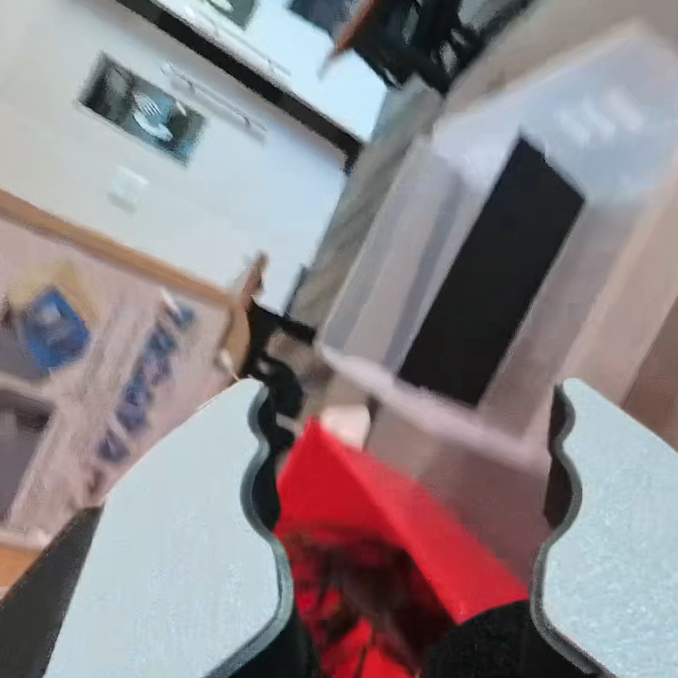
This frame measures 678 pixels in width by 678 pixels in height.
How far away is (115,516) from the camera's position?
9.0cm

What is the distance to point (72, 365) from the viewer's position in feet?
1.958

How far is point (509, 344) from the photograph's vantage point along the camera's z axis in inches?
17.11

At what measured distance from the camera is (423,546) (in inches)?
9.91

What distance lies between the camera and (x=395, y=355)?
1.832 feet

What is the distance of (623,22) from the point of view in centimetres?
51.9

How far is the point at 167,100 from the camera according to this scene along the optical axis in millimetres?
5032

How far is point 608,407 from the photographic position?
0.107 metres

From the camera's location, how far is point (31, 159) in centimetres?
464.6
